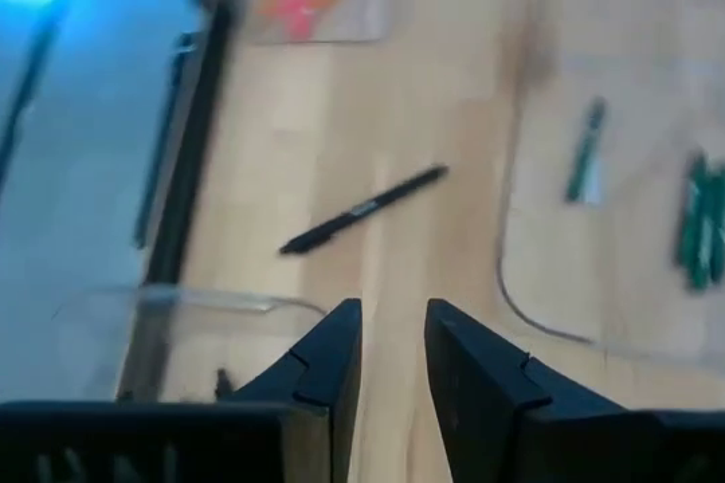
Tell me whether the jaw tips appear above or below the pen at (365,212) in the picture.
below

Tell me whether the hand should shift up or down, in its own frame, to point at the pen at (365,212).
down

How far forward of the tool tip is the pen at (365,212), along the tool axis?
23.7 cm

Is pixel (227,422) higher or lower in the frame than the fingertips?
lower

